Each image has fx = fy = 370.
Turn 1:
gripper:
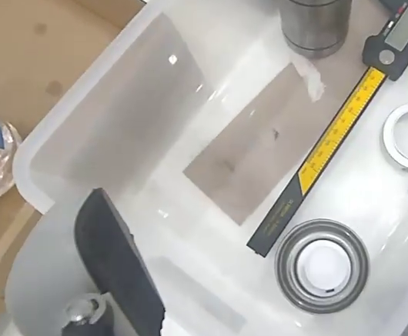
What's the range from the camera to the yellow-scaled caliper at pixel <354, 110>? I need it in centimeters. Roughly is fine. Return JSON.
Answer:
{"answer_cm": 25}
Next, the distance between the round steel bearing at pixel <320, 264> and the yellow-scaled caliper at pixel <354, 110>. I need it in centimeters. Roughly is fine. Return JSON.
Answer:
{"answer_cm": 11}
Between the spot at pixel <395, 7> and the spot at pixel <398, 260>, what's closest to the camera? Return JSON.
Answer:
{"answer": "spot at pixel <398, 260>"}
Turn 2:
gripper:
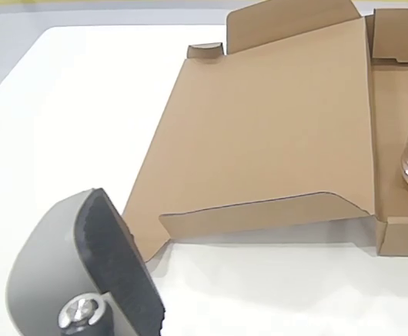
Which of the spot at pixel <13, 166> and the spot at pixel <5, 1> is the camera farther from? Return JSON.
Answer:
{"answer": "spot at pixel <5, 1>"}
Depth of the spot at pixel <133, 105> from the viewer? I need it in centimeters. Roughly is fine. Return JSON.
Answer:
{"answer_cm": 56}
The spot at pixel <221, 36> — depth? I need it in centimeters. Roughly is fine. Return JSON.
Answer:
{"answer_cm": 62}
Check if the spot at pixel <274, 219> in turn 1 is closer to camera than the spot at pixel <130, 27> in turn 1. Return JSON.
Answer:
{"answer": false}
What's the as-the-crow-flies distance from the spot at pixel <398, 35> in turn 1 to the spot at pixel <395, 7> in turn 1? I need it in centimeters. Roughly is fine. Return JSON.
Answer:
{"answer_cm": 3}
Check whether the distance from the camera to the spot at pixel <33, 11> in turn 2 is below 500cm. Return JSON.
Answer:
{"answer": true}
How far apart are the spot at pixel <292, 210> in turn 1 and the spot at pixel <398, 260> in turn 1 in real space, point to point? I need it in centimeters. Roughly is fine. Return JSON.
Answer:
{"answer_cm": 8}
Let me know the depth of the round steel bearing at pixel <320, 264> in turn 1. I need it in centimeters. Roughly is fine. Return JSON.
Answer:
{"answer_cm": 24}
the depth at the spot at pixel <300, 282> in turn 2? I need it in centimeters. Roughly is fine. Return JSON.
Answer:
{"answer_cm": 33}
